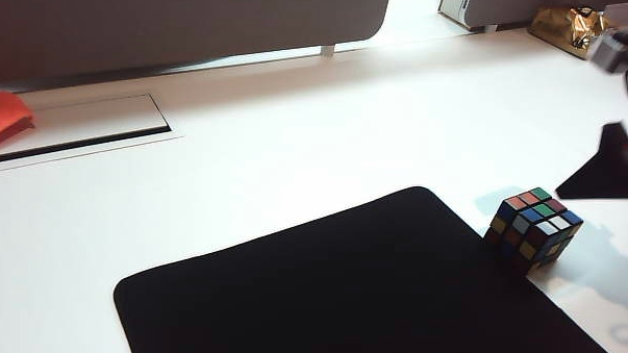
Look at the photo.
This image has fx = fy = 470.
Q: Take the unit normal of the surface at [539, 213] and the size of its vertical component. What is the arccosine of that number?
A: approximately 1°
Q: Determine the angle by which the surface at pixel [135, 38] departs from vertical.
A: approximately 3°
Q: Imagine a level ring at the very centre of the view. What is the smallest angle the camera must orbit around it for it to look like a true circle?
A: approximately 52°
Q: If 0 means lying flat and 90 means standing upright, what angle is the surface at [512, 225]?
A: approximately 87°
